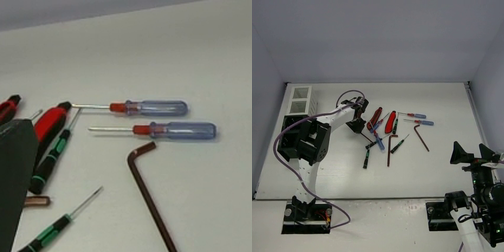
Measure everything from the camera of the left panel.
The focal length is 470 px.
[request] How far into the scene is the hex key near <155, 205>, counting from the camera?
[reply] About 515 millimetres
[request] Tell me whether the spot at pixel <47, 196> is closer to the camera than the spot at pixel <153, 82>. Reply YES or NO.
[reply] YES
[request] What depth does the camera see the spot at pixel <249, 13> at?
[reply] About 710 millimetres
